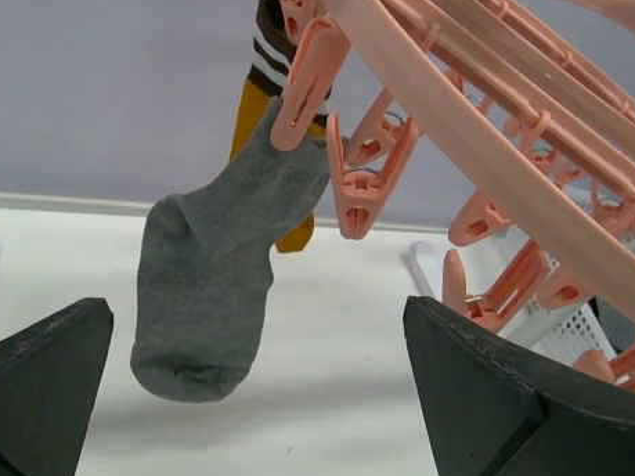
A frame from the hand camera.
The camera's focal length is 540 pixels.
Question: Range to the point at (547, 462)?
Answer: Around 7 centimetres

Question: depth from camera for the point at (216, 121)
Answer: Around 57 centimetres

Question: Can you tell if the point at (6, 324) is closer to the camera than the point at (588, 406)?
Answer: No

Question: What's the spatial distance between the point at (547, 462) and the point at (354, 276)?
Answer: Around 60 centimetres

